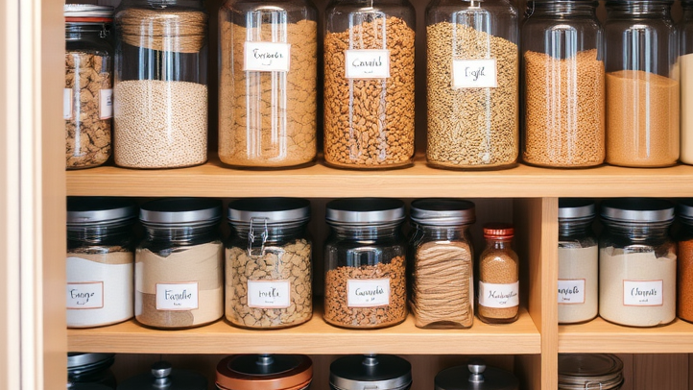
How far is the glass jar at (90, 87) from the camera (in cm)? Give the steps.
Endpoints: (88, 4), (87, 168)
Real size ≈ 20.8 cm
Apparent size = √((88 - 87)² + (168 - 4)²) = 164 px
Focal length ≈ 840 px
Depth = focal length · real size / apparent size = 840 · 20.8 / 164 = 106.5 cm
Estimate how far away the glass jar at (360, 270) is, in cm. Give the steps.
Endpoints: (365, 198), (365, 328)
Real size ≈ 16.6 cm
Apparent size = 328 - 198 = 130 px
Depth = focal length · real size / apparent size = 840 · 16.6 / 130 = 107.3 cm
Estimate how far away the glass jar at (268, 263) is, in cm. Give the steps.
Endpoints: (268, 198), (268, 327)
Real size ≈ 16.4 cm
Apparent size = 327 - 198 = 129 px
Depth = focal length · real size / apparent size = 840 · 16.4 / 129 = 106.8 cm
